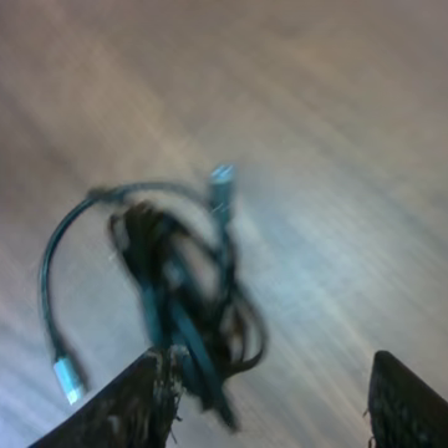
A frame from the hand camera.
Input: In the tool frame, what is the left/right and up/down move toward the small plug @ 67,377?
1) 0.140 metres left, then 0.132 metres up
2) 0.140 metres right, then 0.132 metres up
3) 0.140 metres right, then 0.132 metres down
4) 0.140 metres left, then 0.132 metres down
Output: 4)
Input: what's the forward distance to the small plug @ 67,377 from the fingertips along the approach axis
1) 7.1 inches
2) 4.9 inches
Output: 2)
